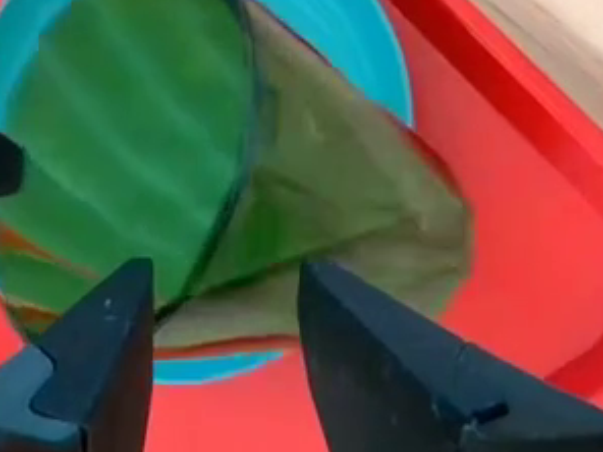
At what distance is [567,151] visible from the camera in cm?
32.0

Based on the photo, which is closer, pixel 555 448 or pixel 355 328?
pixel 555 448

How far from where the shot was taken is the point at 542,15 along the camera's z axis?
339 millimetres

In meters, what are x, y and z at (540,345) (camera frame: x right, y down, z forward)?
(0.107, 0.054, 0.334)

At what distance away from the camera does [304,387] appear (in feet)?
1.166

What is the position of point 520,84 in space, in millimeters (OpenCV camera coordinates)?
(96, -64, 315)

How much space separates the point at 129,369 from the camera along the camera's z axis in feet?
0.247

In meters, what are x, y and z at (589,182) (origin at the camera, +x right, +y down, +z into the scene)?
(0.126, -0.021, 0.323)

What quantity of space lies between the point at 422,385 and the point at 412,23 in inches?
11.95

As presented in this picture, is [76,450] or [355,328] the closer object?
[76,450]

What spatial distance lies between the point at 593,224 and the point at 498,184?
0.144ft

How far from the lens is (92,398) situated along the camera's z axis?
6.1 centimetres

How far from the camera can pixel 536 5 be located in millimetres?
339

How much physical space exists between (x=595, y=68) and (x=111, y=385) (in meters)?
0.322

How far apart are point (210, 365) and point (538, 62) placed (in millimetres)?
216

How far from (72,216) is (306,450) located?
0.794 feet

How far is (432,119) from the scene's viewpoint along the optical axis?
34.4 centimetres

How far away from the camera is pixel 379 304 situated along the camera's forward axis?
9.1cm

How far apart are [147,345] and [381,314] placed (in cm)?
3.1

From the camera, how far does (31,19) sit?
366 millimetres
